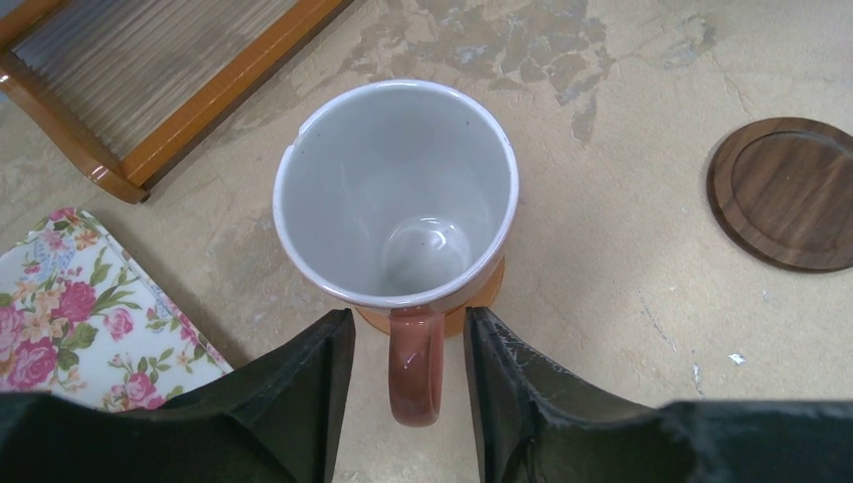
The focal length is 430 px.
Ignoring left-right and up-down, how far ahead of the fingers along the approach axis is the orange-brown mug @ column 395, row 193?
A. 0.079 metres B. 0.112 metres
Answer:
A
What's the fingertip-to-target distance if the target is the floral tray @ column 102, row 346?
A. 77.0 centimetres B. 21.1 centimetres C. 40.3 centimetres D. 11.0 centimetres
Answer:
B
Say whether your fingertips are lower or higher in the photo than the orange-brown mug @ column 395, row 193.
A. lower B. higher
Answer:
A
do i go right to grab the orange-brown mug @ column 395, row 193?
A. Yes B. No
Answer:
B
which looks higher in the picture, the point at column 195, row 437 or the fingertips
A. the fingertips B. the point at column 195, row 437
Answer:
A
